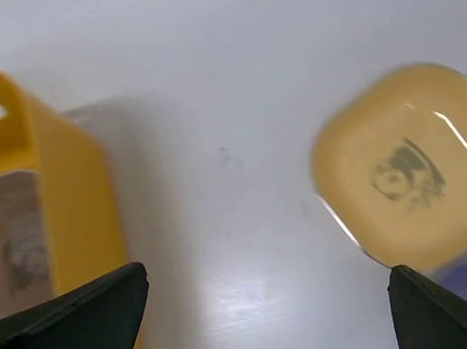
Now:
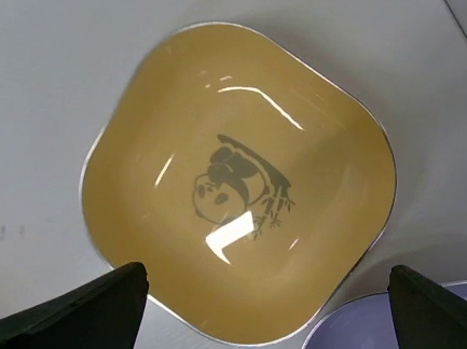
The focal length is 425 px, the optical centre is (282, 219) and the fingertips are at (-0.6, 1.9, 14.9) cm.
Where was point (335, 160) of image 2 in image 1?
out of view
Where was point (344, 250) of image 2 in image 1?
out of view
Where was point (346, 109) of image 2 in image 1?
out of view
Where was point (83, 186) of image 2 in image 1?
[312, 147]
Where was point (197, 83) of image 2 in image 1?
[404, 101]
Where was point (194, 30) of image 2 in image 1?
[418, 66]
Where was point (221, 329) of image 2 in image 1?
[382, 258]
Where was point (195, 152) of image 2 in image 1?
[384, 144]
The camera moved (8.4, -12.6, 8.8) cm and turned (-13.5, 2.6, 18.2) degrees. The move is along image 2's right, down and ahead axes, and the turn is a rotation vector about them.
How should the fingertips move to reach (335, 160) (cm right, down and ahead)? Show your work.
Match in image 1: out of view, so can't triangulate
Depth ~ 23.2 cm
Right of the camera = (x - centre x) * depth / focal length = (335 - 282) * 23.2 / 425 = 2.9 cm
Down from the camera = (y - centre y) * depth / focal length = (160 - 219) * 23.2 / 425 = -3.2 cm
From the fingertips = (right, down, depth) - fingertips = (2.9, -3.2, 23.2) - (-0.6, 1.9, 14.9) = (3.5, -5.1, 8.3) cm
Would the fingertips close on that exact spot? no
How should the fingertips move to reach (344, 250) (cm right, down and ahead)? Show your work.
Match in image 1: out of view, so can't triangulate
Depth ~ 22.8 cm
Right of the camera = (x - centre x) * depth / focal length = (344 - 282) * 22.8 / 425 = 3.3 cm
Down from the camera = (y - centre y) * depth / focal length = (250 - 219) * 22.8 / 425 = 1.7 cm
From the fingertips = (right, down, depth) - fingertips = (3.3, 1.7, 22.8) - (-0.6, 1.9, 14.9) = (3.9, -0.2, 7.9) cm
Would the fingertips close on that exact spot? no
